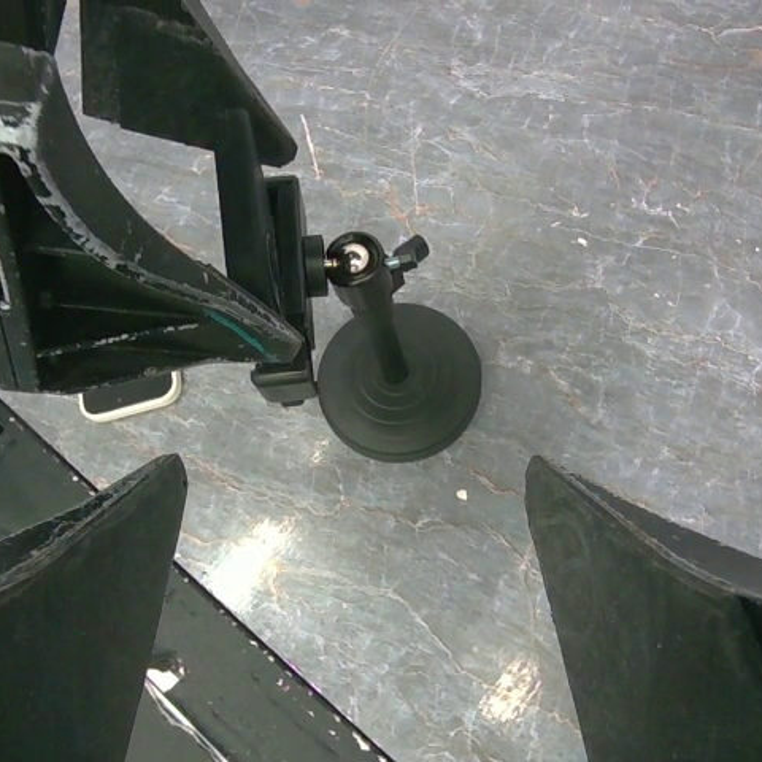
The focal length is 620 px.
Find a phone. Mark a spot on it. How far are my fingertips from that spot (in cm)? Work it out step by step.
Where the fingertips would meet: at (354, 469), depth ≈ 14.9 cm
Phone: at (113, 404), depth ≈ 44.8 cm
Forward = object depth - fingertip depth = 44.8 - 14.9 = 29.9 cm
Right of the fingertips ≈ -17.8 cm
Down from the fingertips ≈ -0.5 cm
Distance = sqrt(forward^2 + right^2 + down^2) = sqrt(29.9^2 + (-17.8)^2 + (-0.5)^2) = 34.8 cm
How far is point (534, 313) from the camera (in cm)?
43.5
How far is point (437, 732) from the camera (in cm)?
35.9
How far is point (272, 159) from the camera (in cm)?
24.5
